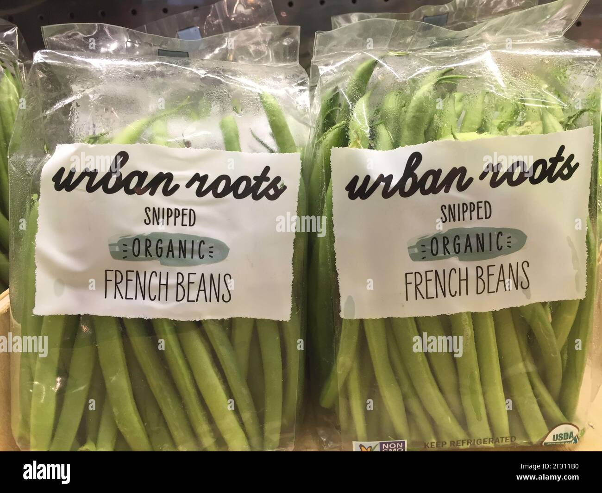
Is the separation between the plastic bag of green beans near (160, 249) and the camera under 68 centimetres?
yes
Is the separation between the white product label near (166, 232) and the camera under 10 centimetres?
no
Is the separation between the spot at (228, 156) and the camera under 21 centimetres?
no
